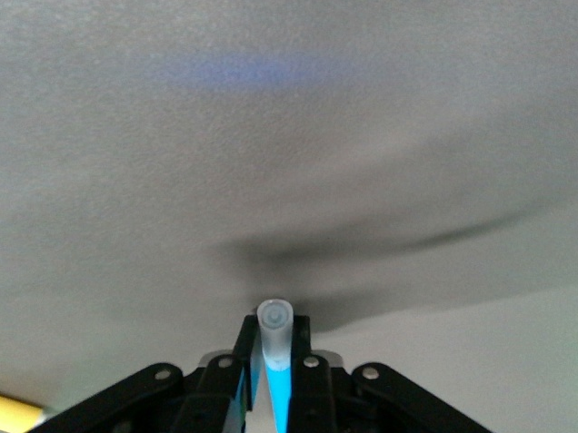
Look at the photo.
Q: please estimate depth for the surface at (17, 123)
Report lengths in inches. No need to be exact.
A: About 4 in.
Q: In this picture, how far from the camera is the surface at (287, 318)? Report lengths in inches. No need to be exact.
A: About 5 in.
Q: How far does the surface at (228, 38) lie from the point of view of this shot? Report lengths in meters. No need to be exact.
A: About 0.08 m.
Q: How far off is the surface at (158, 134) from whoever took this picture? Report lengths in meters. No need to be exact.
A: About 0.10 m.
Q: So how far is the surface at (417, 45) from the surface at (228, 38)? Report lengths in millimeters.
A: About 45 mm.
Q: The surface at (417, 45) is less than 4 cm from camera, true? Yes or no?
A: No.
